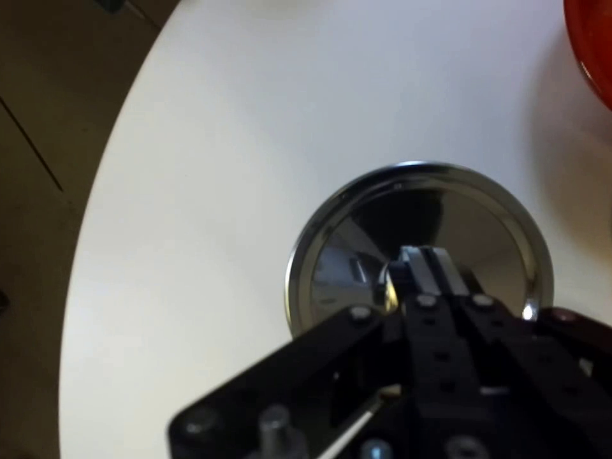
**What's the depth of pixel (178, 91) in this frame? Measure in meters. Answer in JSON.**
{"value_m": 0.308}

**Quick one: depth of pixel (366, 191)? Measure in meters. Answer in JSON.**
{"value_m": 0.184}

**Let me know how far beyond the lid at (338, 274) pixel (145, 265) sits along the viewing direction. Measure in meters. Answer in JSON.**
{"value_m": 0.126}

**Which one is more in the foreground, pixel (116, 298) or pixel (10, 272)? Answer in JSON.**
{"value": "pixel (116, 298)"}

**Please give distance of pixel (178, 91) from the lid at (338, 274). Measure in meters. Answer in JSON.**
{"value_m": 0.187}

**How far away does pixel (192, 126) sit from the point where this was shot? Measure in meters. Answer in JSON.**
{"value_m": 0.307}

